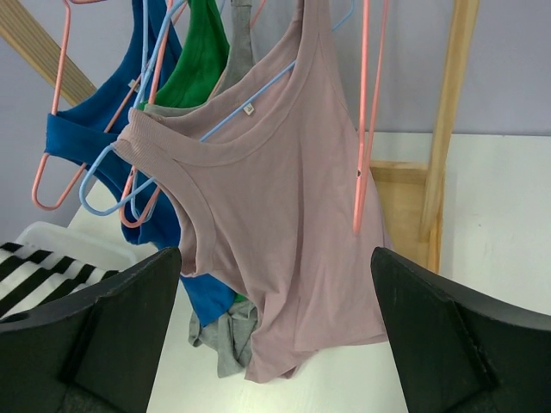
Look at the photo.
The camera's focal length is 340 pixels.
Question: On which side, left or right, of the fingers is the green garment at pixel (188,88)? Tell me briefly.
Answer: The green garment at pixel (188,88)? left.

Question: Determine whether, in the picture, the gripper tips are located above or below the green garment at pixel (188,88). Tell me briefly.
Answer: In the picture, the gripper tips are below the green garment at pixel (188,88).

